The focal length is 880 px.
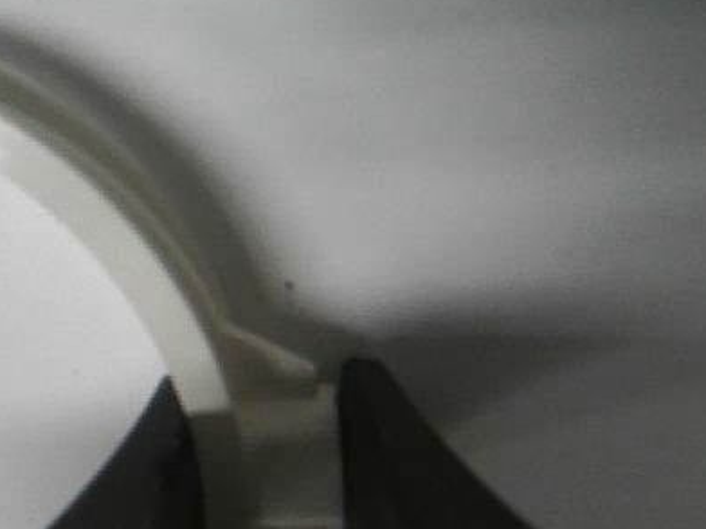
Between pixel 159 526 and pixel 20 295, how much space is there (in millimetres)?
60

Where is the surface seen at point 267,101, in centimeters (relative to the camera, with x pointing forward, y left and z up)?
(12.1, 1.2, 2.3)

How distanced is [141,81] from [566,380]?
7.3 cm

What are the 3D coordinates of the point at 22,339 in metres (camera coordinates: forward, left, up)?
(0.131, 0.050, -0.011)

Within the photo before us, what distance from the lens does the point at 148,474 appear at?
8.8cm

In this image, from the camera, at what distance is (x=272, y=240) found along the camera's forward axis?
126 mm

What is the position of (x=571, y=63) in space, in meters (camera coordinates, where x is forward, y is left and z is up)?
(0.119, -0.029, 0.027)

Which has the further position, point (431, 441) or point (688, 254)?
point (688, 254)

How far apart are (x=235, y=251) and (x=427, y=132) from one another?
32 mm

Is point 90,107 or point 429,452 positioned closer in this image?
point 429,452

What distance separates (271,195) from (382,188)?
1.6 cm

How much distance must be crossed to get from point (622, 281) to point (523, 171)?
0.067 ft

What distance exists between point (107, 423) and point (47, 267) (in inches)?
1.01

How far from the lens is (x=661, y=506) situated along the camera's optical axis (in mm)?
135

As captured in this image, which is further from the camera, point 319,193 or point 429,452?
point 319,193

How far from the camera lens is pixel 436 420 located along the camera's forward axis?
13.2 centimetres

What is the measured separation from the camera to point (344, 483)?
0.298ft

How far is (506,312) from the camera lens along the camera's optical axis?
0.13 m

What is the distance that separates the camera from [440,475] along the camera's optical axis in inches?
3.47

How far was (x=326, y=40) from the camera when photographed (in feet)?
0.39

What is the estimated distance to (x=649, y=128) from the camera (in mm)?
121
